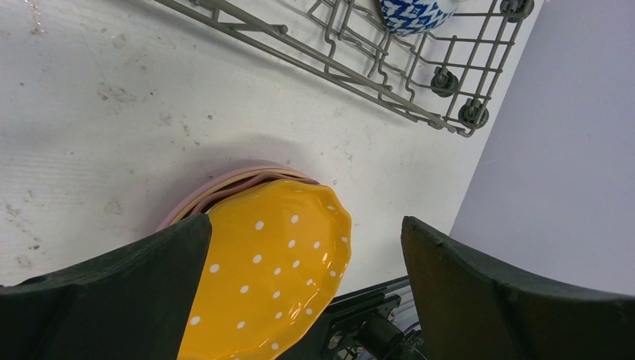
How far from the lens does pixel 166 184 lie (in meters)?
0.250

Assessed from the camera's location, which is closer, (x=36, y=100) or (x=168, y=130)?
(x=36, y=100)

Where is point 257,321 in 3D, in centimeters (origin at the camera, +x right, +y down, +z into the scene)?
(-5.5, 13.0, 30.7)

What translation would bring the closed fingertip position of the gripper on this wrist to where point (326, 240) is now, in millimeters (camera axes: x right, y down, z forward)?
(16, 39, 177)

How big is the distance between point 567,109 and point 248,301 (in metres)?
0.675

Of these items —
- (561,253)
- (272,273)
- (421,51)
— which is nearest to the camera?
(272,273)

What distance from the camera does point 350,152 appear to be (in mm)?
380

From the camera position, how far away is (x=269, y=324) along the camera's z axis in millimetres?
321

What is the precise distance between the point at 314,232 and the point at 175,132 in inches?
5.98

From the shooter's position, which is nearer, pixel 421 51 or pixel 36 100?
pixel 36 100

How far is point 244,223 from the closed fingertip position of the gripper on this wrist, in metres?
0.114

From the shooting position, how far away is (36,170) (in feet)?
0.636

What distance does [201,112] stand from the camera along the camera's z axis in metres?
0.248

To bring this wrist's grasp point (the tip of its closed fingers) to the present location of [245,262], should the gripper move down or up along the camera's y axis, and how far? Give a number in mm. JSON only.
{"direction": "down", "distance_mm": 47}

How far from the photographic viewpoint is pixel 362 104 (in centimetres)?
36.5

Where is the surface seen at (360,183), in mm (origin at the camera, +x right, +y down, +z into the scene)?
(57, -1, 415)

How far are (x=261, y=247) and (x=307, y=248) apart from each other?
5.5cm

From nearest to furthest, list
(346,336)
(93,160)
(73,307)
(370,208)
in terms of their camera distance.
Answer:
1. (73,307)
2. (93,160)
3. (370,208)
4. (346,336)

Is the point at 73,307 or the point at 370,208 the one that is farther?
the point at 370,208

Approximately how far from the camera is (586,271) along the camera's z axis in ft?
1.902

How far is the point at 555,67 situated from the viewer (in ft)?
2.049

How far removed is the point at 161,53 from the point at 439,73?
31.1cm

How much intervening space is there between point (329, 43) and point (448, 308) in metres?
0.268

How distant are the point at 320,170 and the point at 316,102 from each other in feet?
0.251

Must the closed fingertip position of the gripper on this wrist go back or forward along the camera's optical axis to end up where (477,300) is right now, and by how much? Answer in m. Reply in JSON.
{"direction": "back", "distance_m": 0.071}

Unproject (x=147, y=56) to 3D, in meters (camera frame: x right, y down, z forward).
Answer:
(-0.111, -0.084, 0.211)

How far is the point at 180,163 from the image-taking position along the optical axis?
9.88 inches
